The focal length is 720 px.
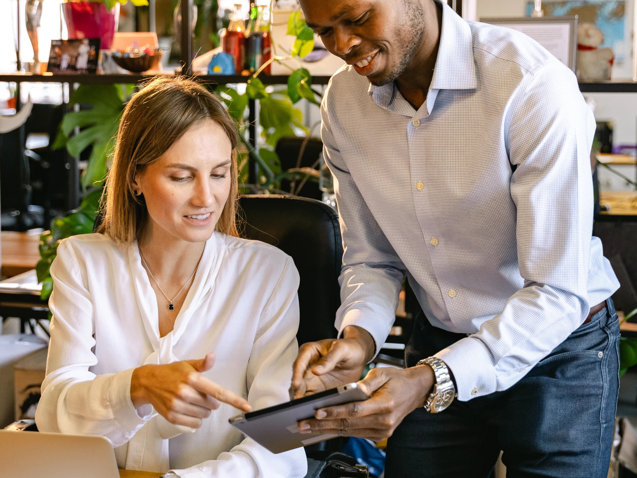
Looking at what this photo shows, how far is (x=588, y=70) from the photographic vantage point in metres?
2.16

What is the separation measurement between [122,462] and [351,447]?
4.30 feet

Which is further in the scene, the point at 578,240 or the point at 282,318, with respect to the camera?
the point at 282,318

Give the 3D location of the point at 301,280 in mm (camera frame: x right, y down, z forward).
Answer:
(-39, 94, 1616)

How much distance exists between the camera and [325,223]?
64.0 inches

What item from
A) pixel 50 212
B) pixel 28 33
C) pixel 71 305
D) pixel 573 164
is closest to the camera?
pixel 573 164

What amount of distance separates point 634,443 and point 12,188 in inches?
182

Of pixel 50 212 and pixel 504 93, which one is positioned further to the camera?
pixel 50 212

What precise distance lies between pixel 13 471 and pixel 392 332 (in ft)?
5.70

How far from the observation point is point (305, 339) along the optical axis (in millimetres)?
1588

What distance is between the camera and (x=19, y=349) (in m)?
2.76

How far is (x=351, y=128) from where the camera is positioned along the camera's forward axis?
1.55m

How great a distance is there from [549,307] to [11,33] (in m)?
2.50

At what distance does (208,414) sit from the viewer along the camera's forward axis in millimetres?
1161

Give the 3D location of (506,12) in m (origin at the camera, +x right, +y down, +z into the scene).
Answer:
(2.10, -2.53, 8.01)

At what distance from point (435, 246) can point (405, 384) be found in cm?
39

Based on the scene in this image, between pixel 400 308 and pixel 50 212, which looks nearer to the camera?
pixel 400 308

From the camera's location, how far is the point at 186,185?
58.5 inches

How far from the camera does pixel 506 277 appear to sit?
143 cm

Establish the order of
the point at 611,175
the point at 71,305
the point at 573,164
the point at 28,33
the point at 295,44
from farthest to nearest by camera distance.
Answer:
the point at 611,175 > the point at 28,33 > the point at 295,44 > the point at 71,305 > the point at 573,164

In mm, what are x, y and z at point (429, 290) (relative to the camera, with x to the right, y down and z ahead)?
(232, 108, 1502)

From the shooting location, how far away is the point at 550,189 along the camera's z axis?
1258mm

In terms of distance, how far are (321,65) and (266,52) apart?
0.19 m
